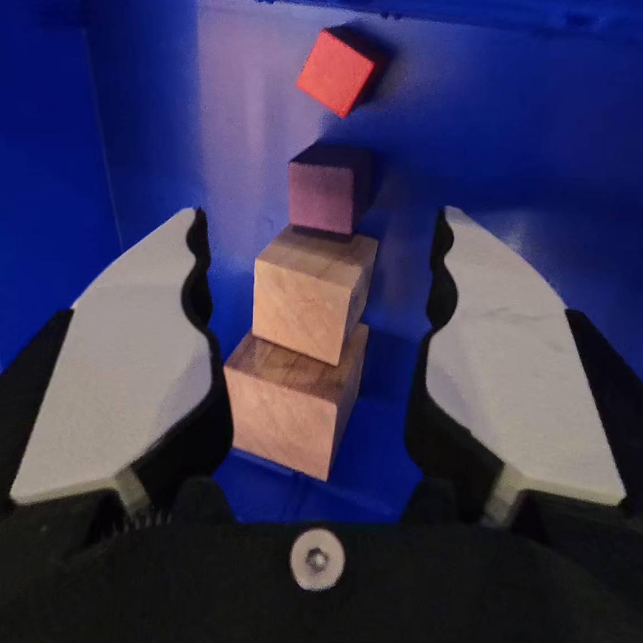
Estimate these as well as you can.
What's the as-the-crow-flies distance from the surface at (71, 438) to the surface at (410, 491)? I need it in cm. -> ~18.1 cm.
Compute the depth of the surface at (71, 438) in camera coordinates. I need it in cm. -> ~6.9 cm.
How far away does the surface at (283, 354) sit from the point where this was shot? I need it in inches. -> ~7.8 in.
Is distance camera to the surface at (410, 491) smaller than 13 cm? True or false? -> False.
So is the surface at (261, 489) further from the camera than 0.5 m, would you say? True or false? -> False.
